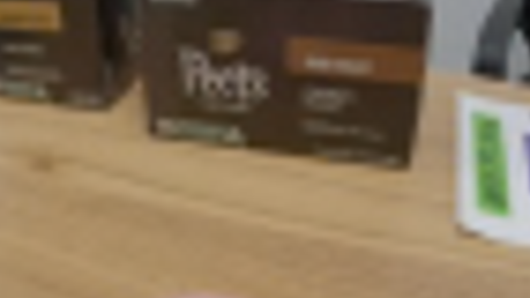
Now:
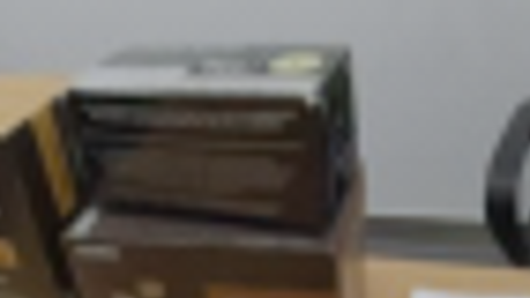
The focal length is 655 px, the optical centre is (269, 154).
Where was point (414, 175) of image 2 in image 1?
hidden
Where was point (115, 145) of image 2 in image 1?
out of view
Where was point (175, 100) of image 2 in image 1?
out of view
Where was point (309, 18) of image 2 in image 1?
out of view
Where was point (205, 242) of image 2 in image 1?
out of view
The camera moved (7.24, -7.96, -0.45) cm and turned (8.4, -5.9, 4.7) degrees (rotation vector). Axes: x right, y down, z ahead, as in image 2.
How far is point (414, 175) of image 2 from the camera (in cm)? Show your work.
In image 1: hidden, so can't triangulate
Depth ≈ 168.8 cm
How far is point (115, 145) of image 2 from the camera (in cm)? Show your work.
In image 1: out of view, so can't triangulate
Depth ≈ 32.7 cm
